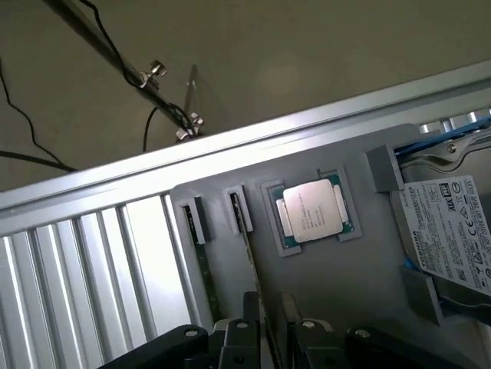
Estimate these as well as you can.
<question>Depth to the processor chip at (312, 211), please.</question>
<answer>approx. 22.6 cm</answer>
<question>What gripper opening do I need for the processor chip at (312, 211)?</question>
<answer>approx. 3.7 cm</answer>
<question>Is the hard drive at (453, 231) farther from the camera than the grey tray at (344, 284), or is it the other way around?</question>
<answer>the grey tray</answer>
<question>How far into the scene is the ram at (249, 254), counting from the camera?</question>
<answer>approx. 21.9 cm</answer>
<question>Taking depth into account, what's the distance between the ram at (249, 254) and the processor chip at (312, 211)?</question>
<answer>approx. 5.7 cm</answer>
